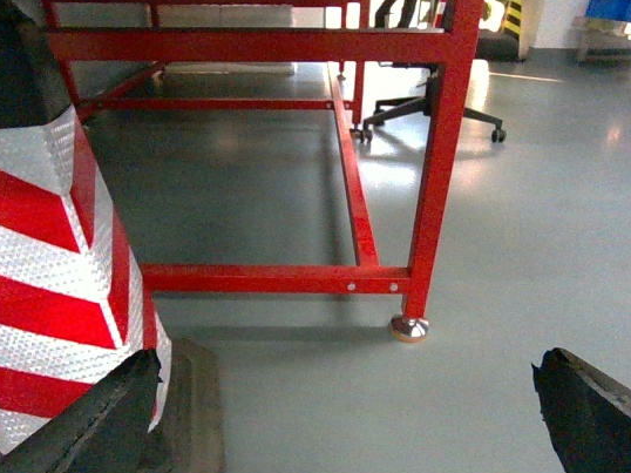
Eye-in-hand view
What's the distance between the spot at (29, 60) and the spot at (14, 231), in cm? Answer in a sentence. The segment joining the spot at (29, 60) and the spot at (14, 231) has a length of 17.3 cm.
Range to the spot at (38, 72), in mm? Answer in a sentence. In this image, the depth of the spot at (38, 72) is roughly 458 mm.
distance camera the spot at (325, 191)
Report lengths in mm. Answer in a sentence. The camera sees the spot at (325, 191) at a depth of 1567 mm.
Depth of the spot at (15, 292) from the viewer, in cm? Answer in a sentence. Looking through the camera, the spot at (15, 292) is about 50.7 cm away.
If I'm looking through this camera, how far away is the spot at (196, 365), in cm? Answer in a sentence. In this image, the depth of the spot at (196, 365) is roughly 83.0 cm.
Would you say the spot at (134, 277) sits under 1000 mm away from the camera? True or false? true
